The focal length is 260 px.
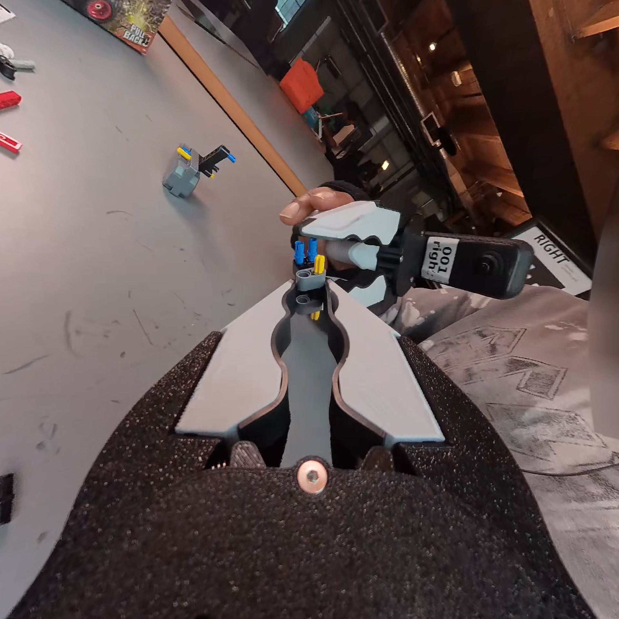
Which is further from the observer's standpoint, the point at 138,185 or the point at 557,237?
the point at 557,237

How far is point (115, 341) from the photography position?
0.154 meters

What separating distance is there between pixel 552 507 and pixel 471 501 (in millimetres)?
205

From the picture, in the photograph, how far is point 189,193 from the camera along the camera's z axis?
0.888ft

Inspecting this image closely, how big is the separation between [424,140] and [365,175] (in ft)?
5.906

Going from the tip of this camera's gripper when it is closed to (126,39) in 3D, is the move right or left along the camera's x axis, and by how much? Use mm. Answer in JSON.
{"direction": "left", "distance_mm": 250}

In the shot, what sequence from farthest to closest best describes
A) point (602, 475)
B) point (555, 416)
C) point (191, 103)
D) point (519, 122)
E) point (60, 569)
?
point (519, 122) > point (191, 103) > point (555, 416) > point (602, 475) > point (60, 569)

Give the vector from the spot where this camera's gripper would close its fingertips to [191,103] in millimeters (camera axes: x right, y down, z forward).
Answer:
(-199, -331, 283)

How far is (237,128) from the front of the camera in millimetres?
568

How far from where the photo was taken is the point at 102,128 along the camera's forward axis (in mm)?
240

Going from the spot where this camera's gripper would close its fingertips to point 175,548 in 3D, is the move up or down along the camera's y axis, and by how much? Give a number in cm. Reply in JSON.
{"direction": "down", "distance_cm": 5.4}

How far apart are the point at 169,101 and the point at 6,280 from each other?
38.5 cm

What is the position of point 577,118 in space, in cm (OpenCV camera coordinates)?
(297.4, -212.3, 288.1)

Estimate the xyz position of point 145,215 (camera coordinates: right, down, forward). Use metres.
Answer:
(-0.143, -0.082, 0.226)

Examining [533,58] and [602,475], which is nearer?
[602,475]

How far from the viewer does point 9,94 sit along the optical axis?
0.175 meters

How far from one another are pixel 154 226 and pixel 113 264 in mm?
64

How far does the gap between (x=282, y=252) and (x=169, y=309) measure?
242 mm

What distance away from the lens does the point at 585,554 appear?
0.511 ft

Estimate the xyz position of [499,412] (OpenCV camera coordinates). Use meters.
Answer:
(0.172, 0.093, 0.235)

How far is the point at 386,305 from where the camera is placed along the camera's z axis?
22.9cm

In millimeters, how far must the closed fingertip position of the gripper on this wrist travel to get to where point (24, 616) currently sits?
136

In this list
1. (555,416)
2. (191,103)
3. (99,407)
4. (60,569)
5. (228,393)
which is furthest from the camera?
(191,103)

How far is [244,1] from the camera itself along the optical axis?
3052mm

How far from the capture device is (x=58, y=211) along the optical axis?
168 millimetres

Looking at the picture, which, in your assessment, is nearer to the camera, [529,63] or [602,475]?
[602,475]

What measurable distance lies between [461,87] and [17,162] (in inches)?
242.21
